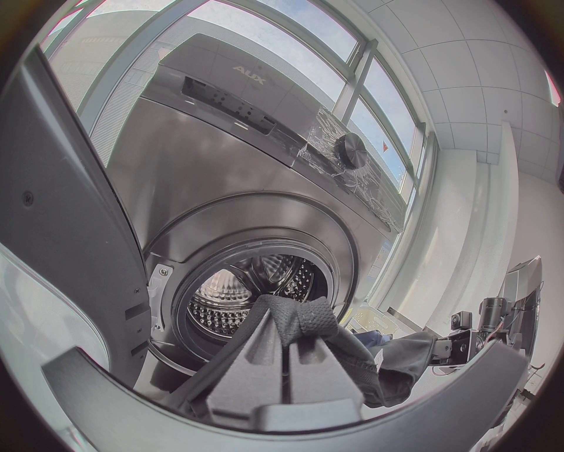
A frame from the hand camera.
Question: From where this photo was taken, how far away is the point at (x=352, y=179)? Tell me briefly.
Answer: Looks like 0.238 m.

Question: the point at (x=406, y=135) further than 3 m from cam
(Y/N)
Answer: N

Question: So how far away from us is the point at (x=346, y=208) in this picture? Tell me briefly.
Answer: About 0.257 m from the camera.

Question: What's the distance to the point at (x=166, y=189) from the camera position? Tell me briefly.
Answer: It's about 0.147 m away.

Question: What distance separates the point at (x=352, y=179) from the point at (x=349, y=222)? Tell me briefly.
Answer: I get 0.078 m.

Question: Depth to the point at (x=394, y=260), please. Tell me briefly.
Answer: It's roughly 1.729 m from the lens.

